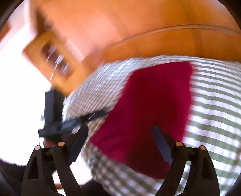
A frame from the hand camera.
Question: Estimate the camera's range to the spot at column 117, row 89. Tell me briefly.
Answer: I'd say 42.7 centimeters.

Question: In terms of distance from the camera, does the spot at column 88, row 61 exceed the spot at column 135, row 60? True or false?
Answer: true

Question: What's the z-distance of the cloth located at column 150, row 108 from the camera? Tell me briefly.
Answer: Estimated at 24.4 centimeters.

Question: How far does the camera sit from the spot at column 144, row 108? Tell me briefly.
Answer: 25.5 centimeters.

Question: What's the z-distance of the spot at column 116, row 31 from the camera? Tell me briefly.
Answer: Roughly 47.7 centimeters.

Question: Distance from the spot at column 137, row 23 to the cloth located at column 150, row 108? Tell me briefly.
Answer: I get 44.2 centimeters.

Question: Find the distance between the spot at column 137, row 23 and the camera. Tell me briefly.
Answer: Around 36.1 centimeters.

